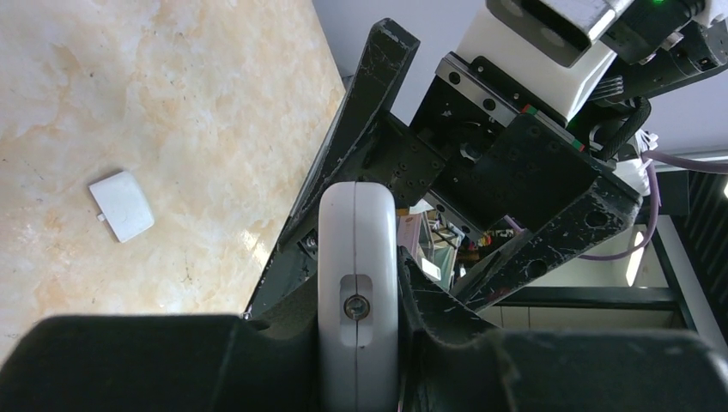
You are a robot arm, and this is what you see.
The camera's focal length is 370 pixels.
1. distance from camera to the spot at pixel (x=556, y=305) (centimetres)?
402.5 centimeters
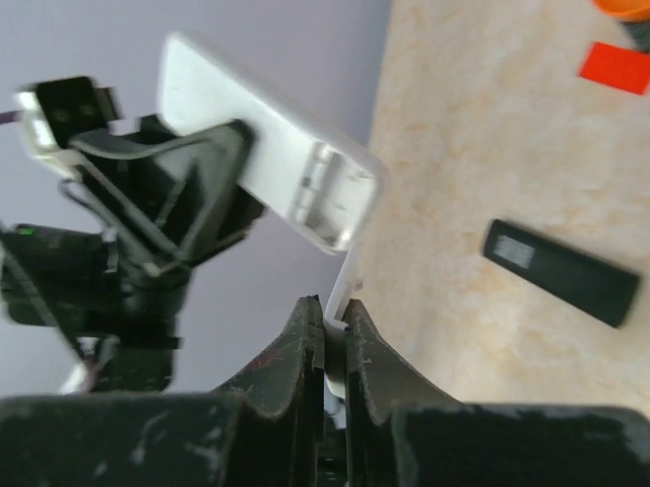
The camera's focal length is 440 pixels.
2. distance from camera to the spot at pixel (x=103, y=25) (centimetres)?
65.7 centimeters
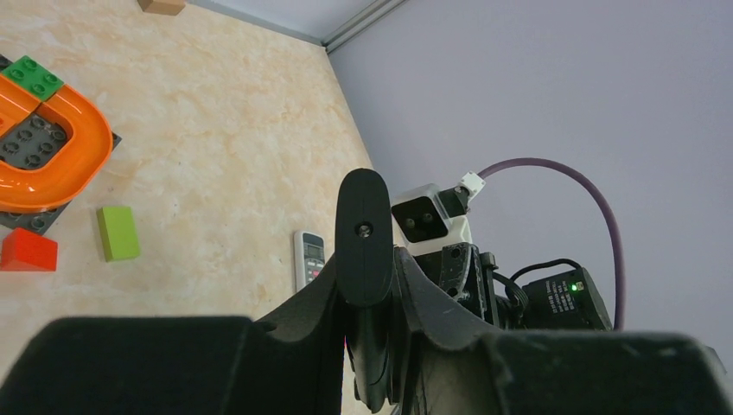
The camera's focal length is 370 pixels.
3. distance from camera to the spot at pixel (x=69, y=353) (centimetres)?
3.2 centimeters
